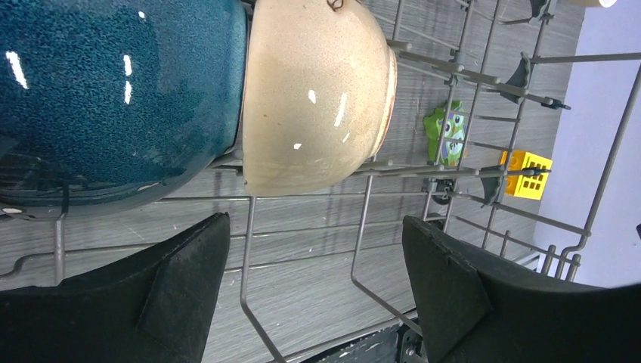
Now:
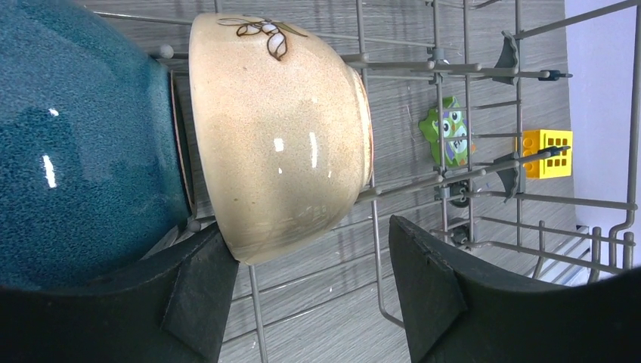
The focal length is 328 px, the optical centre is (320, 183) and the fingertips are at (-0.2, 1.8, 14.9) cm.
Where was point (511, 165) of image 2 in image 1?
[497, 174]
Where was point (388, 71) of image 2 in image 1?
[411, 62]
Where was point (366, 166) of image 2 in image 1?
[378, 139]
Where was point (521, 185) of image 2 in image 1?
[499, 195]
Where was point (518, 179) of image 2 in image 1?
[498, 189]
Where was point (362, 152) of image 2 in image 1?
[379, 125]
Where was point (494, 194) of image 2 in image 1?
[474, 199]
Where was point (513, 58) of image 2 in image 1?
[524, 80]
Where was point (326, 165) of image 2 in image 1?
[346, 127]
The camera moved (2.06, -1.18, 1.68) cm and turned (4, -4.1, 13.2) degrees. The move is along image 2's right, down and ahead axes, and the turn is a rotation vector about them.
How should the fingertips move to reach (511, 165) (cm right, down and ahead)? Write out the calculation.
In image 1: (497, 174)
Lens distortion: small, but the shift is too small to rely on once the turn is undone
Estimated depth ≈ 30.5 cm
Right of the camera ≈ 18.0 cm
Down from the camera ≈ -1.7 cm
From the fingertips = (right, down, depth) − fingertips = (18.0, -1.7, 30.5) − (-0.2, 1.8, 14.9) = (18.2, -3.5, 15.6) cm
Between the fingers? no
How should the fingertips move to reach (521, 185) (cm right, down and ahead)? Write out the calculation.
In image 1: (499, 195)
Lens distortion: small
With the camera's turn undone = (499, 195) rotated by (-4, 4.1, -13.2) degrees = (531, 173)
Disparity in y = 173 − 185 = -12 px
Pixels from centre = 173 − 183 = -10 px
Depth = (focal length × move down − pixels from centre × move ahead) / disparity = (328 × (-1.18) − (-10) × 1.68) / (-12) = (-387.04 − (-16.8)) / (-12) = -370.24 / (-12) = 30.9 cm
Right of the camera ≈ 19.2 cm
Down from the camera ≈ 0.2 cm
From the fingertips = (right, down, depth) − fingertips = (19.2, 0.2, 30.9) − (-0.2, 1.8, 14.9) = (19.4, -1.6, 16.0) cm
Between the fingers? no
